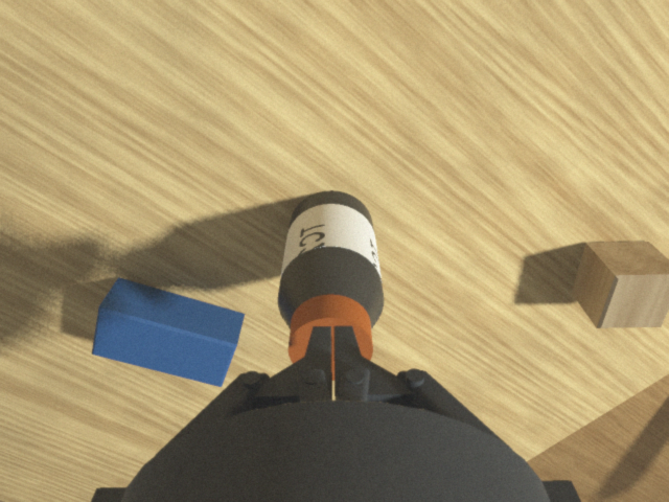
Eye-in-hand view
Query: Is it more than 4.1 inches from the camera to the bottle @ (330, 272)? Reply YES or NO.
Result: YES.
Query: Is it more than 20 inches from the camera to the block @ (166, 333)? Reply YES or NO.
Result: NO.
Query: Is it more than 3.5 inches from the camera to the cube @ (623, 284)? Reply YES or NO.
Result: YES.
Query: Is it more than 6 inches from the camera to the point at (33, 477)? Reply YES or NO.
Result: YES.
Query: Is it more than 5 inches from the camera to the point at (170, 236)? Reply YES or NO.
Result: YES.
Query: Is it more than 6 inches from the camera to the point at (551, 9)? Reply YES or NO.
Result: YES.
Query: Say whether the point at (40, 299) is located less than 4 inches from the camera that shot this. Reply YES or NO.
Result: NO.
